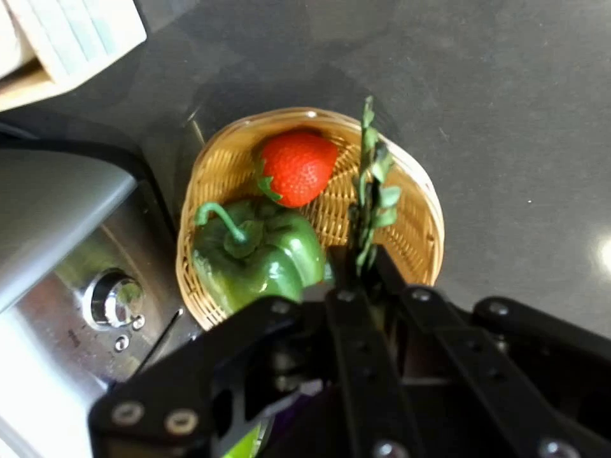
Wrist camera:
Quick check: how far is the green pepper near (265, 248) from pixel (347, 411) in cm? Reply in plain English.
That's roughly 20.9 cm.

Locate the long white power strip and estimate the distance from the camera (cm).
No long white power strip in view, so I can't say.

